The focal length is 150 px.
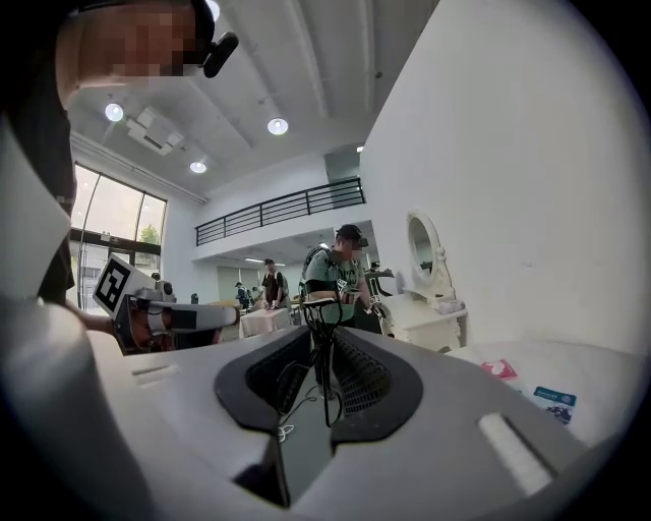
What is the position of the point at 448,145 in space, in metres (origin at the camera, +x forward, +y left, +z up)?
(0.638, -0.715, 0.649)

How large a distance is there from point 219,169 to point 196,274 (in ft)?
13.461

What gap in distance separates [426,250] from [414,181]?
638 millimetres

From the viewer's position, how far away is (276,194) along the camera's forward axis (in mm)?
4359

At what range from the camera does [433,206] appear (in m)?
0.991

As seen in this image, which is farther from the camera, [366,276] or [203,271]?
[203,271]

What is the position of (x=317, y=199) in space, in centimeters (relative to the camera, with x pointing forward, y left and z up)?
(411.0, 21.6, 155.0)

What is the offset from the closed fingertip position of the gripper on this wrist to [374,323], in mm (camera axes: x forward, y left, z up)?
(1776, -654, -832)

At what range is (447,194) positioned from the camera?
2.648 feet

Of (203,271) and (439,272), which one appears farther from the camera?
(203,271)

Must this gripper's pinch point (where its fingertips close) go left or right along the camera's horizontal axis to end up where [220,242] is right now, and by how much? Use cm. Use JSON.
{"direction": "left", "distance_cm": 351.8}

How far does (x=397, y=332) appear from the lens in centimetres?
98.7

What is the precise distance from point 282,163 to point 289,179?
2.569 ft

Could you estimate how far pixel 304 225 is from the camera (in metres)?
3.979

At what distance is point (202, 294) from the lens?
490.6 centimetres

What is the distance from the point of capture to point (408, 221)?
4.559 feet

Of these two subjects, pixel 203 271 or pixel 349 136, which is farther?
pixel 203 271

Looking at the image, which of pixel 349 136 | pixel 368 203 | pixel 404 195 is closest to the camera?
pixel 404 195

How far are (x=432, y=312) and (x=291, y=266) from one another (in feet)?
21.086

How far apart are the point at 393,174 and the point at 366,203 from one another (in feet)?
7.121

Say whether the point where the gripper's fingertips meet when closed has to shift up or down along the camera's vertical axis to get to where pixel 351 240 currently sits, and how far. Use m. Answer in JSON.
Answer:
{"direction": "up", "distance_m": 0.181}

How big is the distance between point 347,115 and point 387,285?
5.383 metres

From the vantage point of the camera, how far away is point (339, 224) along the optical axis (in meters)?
3.787

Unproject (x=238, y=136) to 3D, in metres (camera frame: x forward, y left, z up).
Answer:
(3.759, 2.756, 3.769)

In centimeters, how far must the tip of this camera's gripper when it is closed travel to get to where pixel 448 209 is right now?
115.0

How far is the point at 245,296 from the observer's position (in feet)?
19.083

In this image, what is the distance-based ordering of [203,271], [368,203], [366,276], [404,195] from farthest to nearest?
[203,271] → [368,203] → [366,276] → [404,195]
